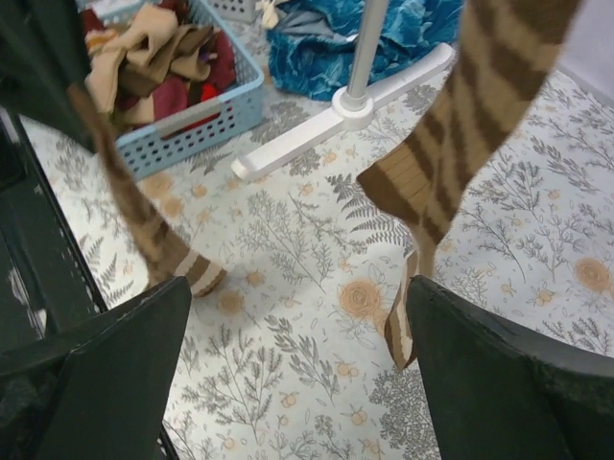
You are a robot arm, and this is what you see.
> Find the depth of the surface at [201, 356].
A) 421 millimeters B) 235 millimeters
A) 421 millimeters
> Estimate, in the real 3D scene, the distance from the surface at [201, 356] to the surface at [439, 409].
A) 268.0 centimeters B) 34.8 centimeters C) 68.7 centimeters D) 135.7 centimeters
B) 34.8 centimeters
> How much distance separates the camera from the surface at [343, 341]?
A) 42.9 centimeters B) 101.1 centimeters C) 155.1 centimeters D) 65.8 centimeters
A) 42.9 centimeters
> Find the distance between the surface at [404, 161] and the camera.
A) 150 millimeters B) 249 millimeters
B) 249 millimeters
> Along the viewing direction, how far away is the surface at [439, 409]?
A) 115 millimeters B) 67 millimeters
A) 115 millimeters
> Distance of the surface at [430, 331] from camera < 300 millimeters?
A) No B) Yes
B) Yes
